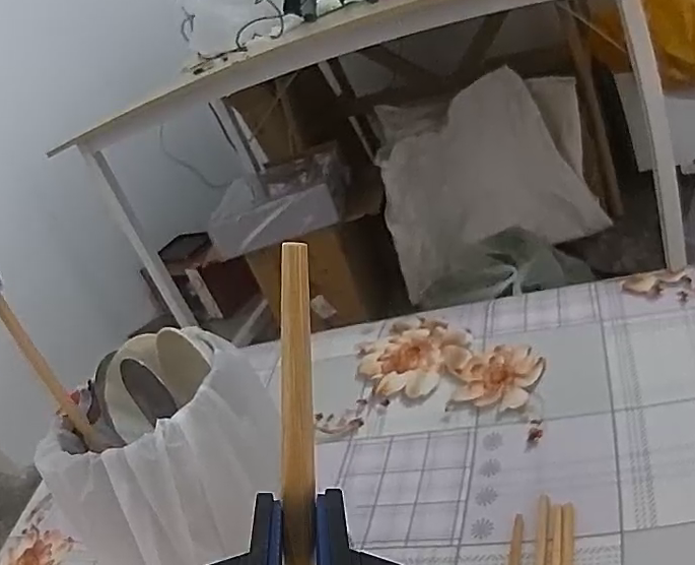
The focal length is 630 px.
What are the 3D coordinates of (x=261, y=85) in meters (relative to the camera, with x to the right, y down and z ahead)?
(-0.251, -0.597, 1.809)

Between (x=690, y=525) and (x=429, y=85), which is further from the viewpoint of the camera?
(x=429, y=85)

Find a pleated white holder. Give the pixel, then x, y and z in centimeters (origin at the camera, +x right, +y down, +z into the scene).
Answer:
[153, 489], at (-8.4, 8.9, 25.1)

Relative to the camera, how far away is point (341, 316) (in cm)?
146.2

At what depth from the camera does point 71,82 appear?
73.09 inches

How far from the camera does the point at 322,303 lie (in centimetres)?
144.7

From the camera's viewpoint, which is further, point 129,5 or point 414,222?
point 129,5

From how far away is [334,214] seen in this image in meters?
1.330

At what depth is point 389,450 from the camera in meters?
0.430

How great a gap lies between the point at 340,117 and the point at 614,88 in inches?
36.71

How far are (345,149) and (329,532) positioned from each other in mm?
1548

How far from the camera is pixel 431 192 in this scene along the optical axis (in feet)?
4.661

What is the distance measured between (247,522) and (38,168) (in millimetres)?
1760

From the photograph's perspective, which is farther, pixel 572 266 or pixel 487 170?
pixel 487 170

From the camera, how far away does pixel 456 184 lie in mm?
1443

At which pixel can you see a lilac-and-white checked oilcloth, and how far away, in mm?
(647, 405), 372 mm

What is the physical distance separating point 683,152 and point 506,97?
52.5 centimetres

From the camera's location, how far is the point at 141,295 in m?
2.021

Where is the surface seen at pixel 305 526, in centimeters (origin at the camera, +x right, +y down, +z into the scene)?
(-0.8, 4.6, 11.1)
